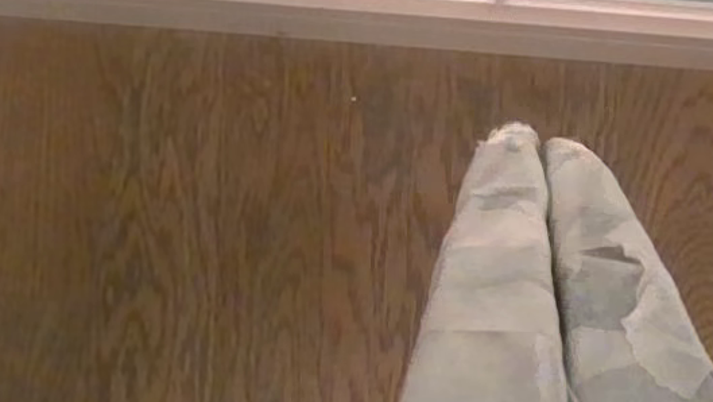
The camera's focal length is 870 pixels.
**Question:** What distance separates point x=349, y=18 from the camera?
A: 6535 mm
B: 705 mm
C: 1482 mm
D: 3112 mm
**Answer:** B: 705 mm

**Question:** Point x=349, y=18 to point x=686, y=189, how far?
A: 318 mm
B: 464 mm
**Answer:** A: 318 mm

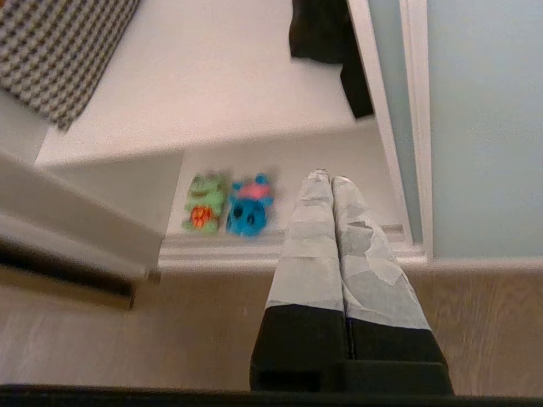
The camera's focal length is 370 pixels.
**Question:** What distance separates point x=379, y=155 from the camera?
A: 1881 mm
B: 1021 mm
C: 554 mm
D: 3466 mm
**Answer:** B: 1021 mm

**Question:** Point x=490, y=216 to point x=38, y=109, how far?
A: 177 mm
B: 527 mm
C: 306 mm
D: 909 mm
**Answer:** D: 909 mm

